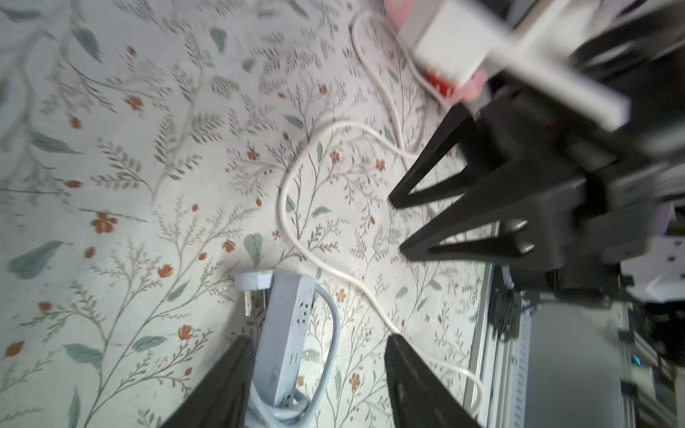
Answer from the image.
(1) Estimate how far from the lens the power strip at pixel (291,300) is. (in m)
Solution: 0.204
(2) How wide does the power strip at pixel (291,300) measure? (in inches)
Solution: 1.4
